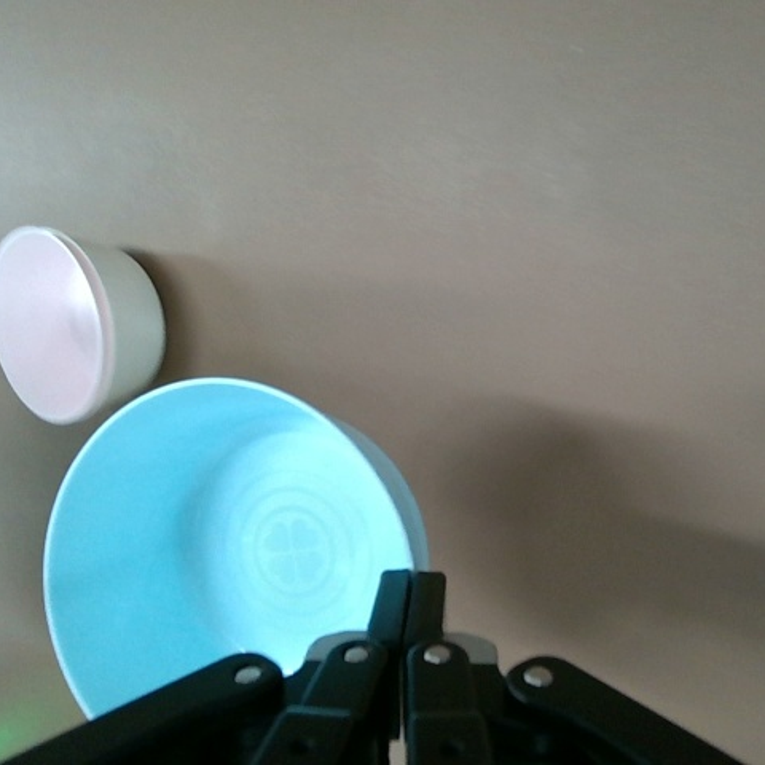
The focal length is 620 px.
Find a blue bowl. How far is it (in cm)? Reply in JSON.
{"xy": [227, 521], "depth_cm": 21.4}
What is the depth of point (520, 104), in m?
0.276
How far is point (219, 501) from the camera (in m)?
0.213
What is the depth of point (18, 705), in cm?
58.5
